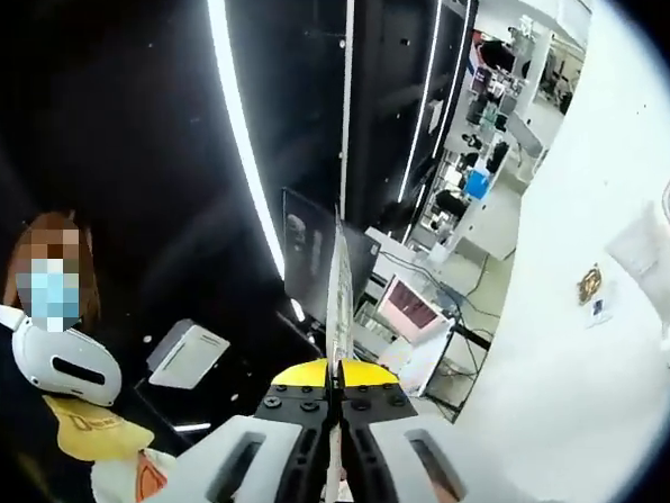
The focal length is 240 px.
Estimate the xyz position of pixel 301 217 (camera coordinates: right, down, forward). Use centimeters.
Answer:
(-10.6, -10.8, 74.8)

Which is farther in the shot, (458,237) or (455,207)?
(455,207)

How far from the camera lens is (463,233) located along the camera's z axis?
9.200ft

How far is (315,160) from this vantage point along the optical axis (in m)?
2.910

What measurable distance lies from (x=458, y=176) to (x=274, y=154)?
180.09 inches

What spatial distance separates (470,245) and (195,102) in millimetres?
4041

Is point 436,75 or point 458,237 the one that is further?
point 436,75

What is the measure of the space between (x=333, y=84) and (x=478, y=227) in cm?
245.9

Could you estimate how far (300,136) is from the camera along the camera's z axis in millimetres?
2487

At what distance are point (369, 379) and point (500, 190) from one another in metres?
2.878

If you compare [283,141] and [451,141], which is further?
[451,141]

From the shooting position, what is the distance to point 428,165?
219.01 inches

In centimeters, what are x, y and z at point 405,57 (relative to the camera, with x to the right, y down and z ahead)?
(117.9, -326.7, 287.7)

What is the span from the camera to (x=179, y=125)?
1.369 metres

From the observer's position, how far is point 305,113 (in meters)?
2.307

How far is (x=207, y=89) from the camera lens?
136.1cm

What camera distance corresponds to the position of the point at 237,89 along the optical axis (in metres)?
1.276
